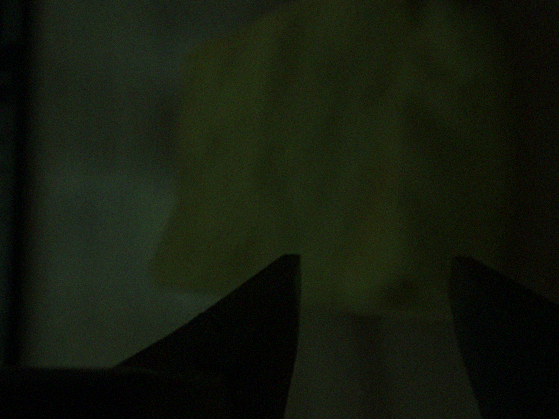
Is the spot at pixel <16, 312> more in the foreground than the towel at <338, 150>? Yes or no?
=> no
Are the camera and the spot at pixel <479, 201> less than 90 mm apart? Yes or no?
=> no
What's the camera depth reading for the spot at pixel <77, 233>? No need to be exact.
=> 415 mm
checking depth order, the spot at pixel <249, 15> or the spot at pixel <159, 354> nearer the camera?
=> the spot at pixel <159, 354>
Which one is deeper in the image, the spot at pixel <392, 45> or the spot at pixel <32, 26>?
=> the spot at pixel <32, 26>
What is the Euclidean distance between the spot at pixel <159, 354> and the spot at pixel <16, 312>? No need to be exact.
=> 477 mm
